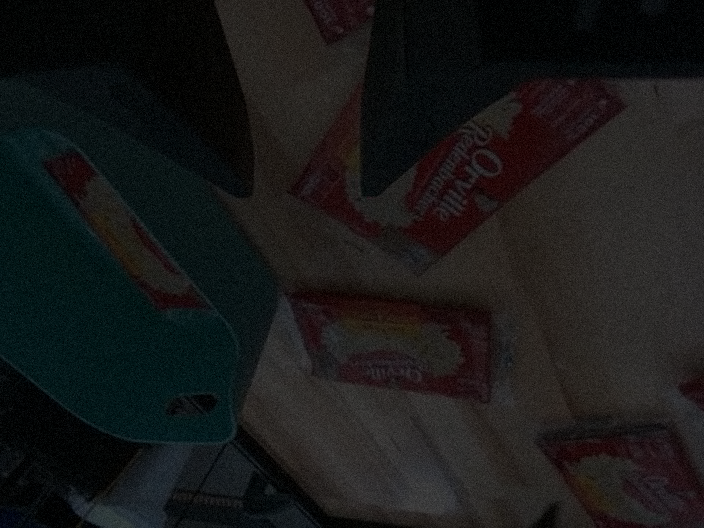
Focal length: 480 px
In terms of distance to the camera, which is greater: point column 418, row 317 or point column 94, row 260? point column 94, row 260
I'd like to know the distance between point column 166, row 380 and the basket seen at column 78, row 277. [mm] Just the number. 115
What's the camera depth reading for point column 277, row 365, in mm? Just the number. 477
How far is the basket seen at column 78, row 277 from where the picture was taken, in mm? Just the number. 396
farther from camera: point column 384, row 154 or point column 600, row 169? point column 600, row 169
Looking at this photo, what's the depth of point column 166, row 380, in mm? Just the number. 414
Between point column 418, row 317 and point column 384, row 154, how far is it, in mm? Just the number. 279
